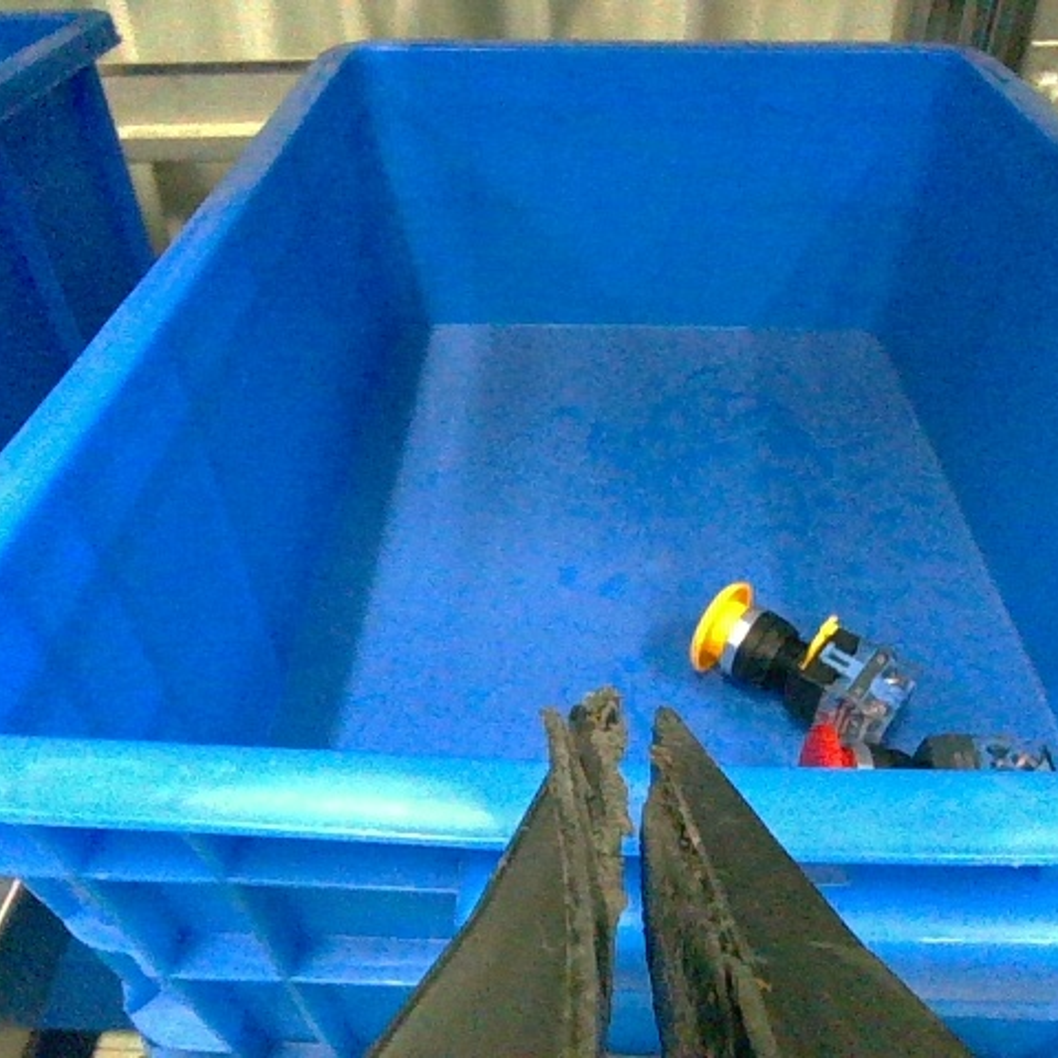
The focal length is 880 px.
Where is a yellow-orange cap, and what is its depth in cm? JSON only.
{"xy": [713, 633], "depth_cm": 35.1}
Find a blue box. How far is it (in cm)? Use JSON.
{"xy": [541, 342], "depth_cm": 55.9}
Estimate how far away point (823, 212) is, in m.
0.511
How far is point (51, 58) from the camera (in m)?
0.442
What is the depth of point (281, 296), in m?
0.346
